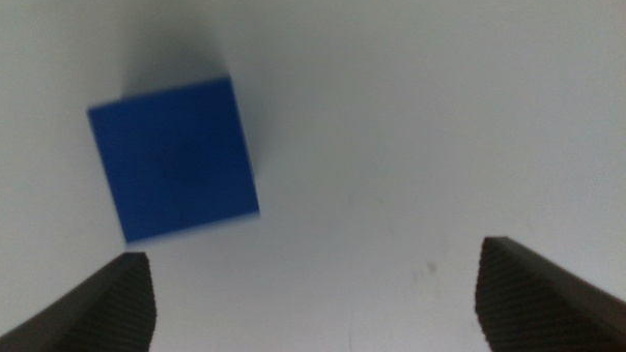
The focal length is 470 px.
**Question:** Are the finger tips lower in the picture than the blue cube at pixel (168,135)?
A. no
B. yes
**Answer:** B. yes

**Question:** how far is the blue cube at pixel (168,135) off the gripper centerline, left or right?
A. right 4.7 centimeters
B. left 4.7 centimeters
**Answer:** B. left 4.7 centimeters

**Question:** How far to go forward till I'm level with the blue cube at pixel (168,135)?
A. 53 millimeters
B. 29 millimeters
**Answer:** A. 53 millimeters

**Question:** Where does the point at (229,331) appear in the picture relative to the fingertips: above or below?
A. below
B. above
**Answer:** A. below

